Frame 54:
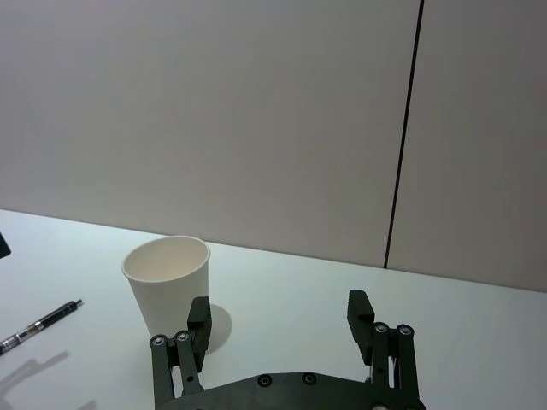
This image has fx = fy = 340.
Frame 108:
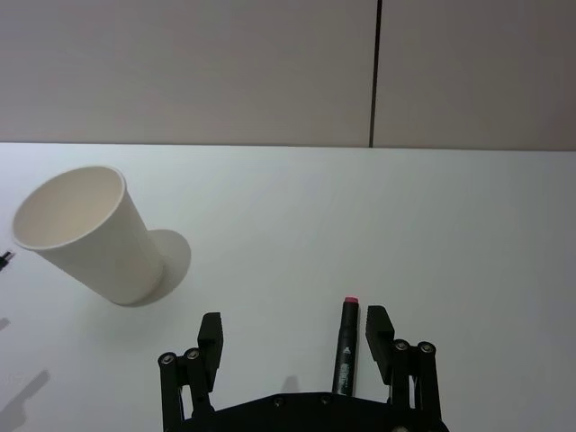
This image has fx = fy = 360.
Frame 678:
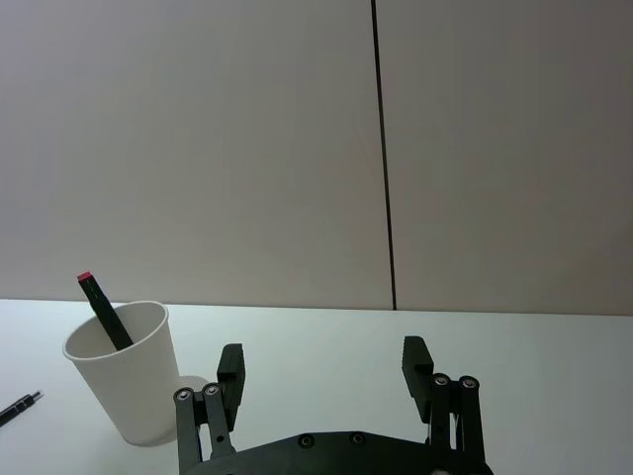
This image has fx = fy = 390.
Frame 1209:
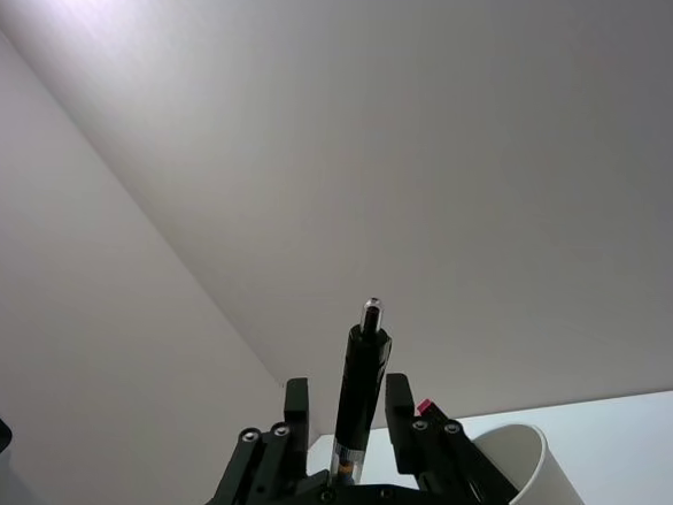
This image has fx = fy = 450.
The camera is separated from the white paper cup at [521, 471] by 315 mm.
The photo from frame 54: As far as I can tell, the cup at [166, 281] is 315 mm from the camera.
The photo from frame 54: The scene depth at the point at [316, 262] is 532 mm.
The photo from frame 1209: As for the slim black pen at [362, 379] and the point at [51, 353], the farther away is the point at [51, 353].
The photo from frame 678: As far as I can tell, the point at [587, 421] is 336 mm from the camera.
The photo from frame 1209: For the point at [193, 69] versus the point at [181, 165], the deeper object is the point at [181, 165].
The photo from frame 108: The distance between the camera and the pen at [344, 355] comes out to 272 mm.
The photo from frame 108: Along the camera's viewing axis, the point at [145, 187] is 446 mm out.
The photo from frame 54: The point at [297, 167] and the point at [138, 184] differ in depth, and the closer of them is the point at [297, 167].
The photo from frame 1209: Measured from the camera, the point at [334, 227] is 585 mm away.
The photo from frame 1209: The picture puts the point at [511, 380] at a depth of 525 mm.
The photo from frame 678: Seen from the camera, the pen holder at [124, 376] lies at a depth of 325 mm.
